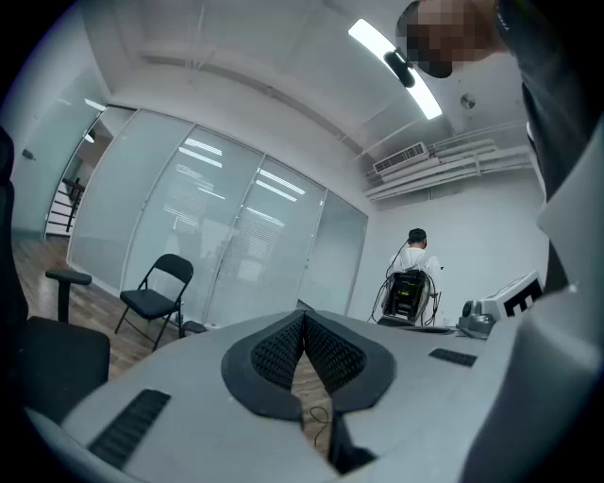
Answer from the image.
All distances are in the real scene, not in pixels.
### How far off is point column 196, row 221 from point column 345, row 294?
~8.1 feet.

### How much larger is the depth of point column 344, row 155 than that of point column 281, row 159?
~2.1 feet.

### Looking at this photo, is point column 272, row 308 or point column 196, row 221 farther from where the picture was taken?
Point column 272, row 308.

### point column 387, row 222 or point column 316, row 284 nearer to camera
Point column 316, row 284.

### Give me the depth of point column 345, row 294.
~7.7 feet.

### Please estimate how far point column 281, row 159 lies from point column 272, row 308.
~6.8 feet.

